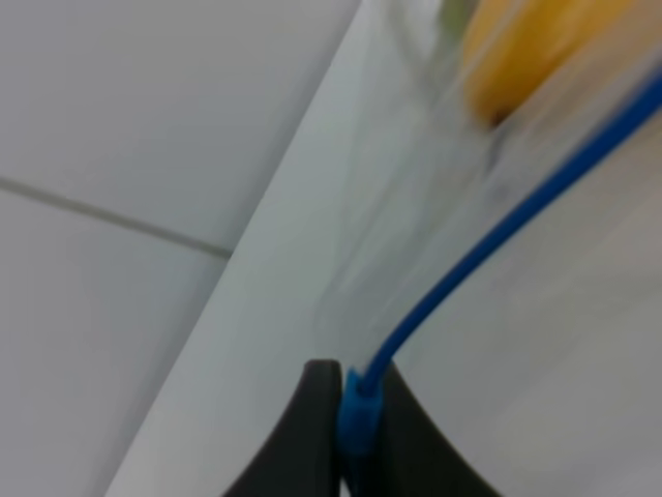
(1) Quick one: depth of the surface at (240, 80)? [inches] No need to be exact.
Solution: roughly 13 inches
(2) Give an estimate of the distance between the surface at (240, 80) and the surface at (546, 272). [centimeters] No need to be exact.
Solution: roughly 21 centimeters
